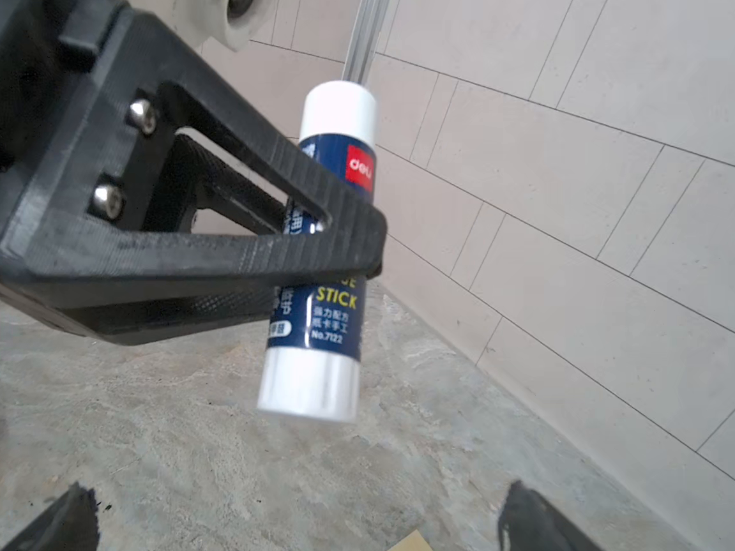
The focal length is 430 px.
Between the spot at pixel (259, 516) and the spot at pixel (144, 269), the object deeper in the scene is the spot at pixel (259, 516).
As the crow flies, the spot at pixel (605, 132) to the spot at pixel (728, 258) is 172 millimeters.
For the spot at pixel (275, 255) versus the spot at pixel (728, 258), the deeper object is the spot at pixel (728, 258).
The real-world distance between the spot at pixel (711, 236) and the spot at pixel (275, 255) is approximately 543 millimeters.
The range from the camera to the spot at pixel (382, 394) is 529 millimeters.
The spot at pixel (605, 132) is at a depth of 553 millimeters.
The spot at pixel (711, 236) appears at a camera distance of 501 millimeters.
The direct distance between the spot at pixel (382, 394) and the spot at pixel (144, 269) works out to 471 millimeters.
